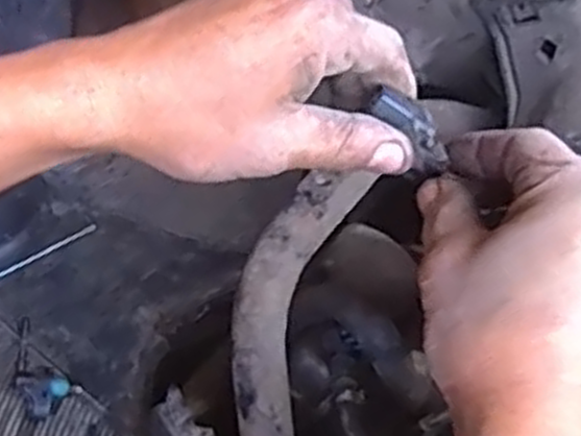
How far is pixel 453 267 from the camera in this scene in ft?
1.026

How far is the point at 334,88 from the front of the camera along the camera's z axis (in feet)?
1.235

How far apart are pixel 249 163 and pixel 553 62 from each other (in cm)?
18.3

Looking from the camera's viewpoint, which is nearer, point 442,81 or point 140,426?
point 442,81

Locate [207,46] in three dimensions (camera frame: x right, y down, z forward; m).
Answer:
(-0.032, -0.063, 0.315)

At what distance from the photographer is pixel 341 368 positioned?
1.318ft

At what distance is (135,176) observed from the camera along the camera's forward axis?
745mm

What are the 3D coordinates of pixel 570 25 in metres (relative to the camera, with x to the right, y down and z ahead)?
(0.126, -0.088, 0.432)

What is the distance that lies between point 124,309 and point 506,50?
33.5 cm

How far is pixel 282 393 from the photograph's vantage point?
390 mm

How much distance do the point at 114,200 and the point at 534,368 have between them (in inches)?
20.12

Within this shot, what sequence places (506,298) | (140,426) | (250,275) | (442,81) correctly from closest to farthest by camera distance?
1. (506,298)
2. (250,275)
3. (442,81)
4. (140,426)

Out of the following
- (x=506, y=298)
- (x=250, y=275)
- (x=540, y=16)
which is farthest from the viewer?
(x=540, y=16)

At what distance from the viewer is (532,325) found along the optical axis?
285 mm

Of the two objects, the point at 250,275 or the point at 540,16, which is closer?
the point at 250,275

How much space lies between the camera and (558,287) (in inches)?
11.33

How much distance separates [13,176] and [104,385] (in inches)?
11.70

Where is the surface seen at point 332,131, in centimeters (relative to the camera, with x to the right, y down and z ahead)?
(1.5, -3.3, 34.4)

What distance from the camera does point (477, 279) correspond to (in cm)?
30.0

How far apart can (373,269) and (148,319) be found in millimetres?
221

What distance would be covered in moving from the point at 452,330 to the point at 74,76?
16.4cm

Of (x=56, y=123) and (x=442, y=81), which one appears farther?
(x=442, y=81)

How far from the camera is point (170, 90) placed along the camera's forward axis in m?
0.315
